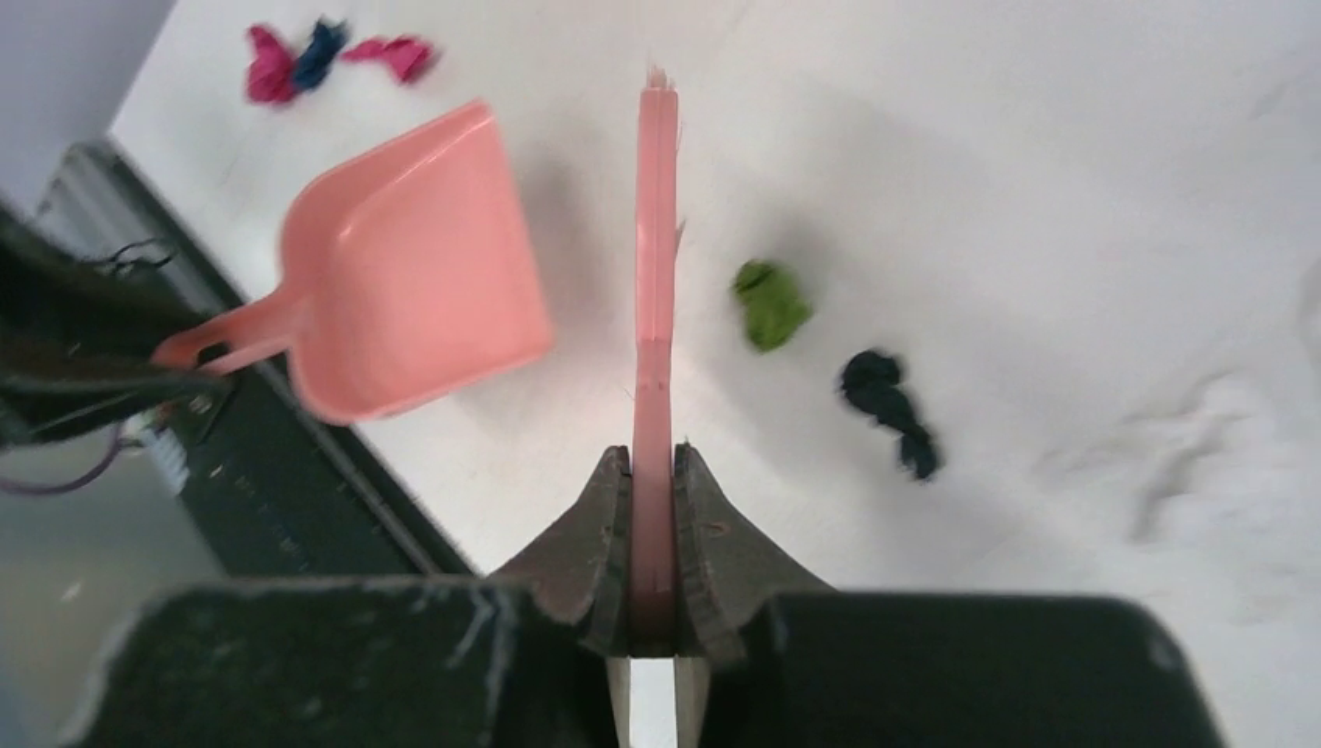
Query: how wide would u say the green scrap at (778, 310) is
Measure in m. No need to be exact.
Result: ~0.03 meters
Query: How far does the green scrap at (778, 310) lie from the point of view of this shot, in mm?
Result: ~332 millimeters
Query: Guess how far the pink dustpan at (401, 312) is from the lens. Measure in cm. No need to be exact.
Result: ~34 centimeters
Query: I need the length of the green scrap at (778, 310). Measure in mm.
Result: ~45 millimeters
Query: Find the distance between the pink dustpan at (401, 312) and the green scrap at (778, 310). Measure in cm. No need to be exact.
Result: ~19 centimeters
